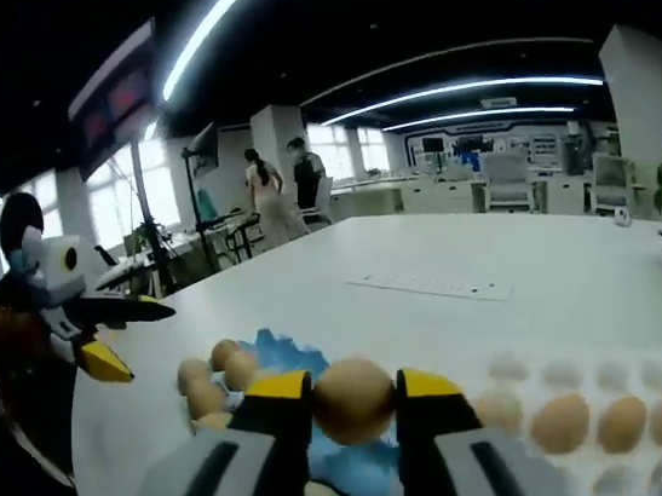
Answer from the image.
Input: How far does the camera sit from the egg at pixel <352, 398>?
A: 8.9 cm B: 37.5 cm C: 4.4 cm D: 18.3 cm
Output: A: 8.9 cm
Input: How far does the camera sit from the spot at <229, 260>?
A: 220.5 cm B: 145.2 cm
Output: A: 220.5 cm
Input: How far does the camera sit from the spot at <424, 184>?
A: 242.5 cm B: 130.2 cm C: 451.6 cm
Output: A: 242.5 cm
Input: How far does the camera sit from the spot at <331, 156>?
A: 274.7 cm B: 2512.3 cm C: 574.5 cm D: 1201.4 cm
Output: C: 574.5 cm
